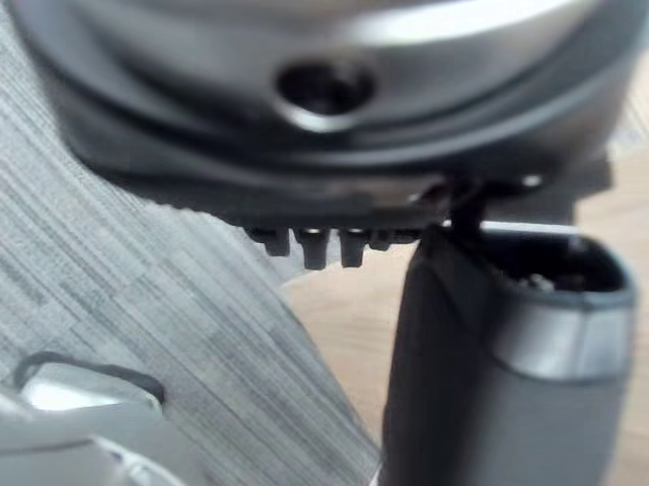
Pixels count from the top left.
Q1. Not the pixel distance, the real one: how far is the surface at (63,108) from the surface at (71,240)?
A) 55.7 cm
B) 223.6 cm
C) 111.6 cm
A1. A)

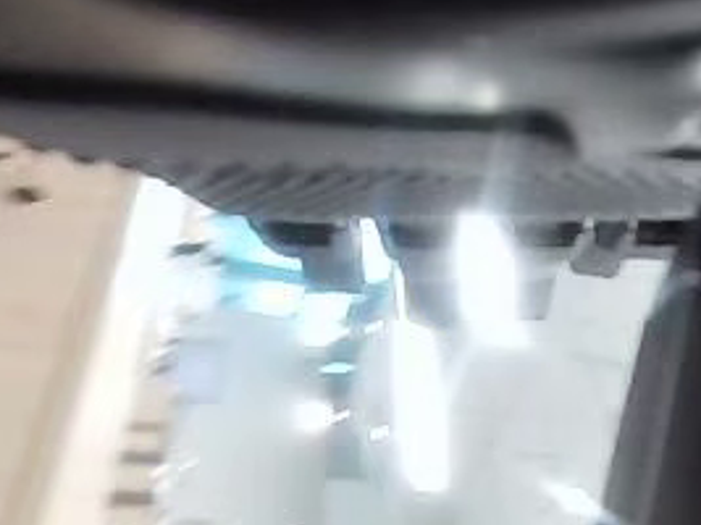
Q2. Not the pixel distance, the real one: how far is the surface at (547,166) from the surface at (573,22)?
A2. 1.5 cm

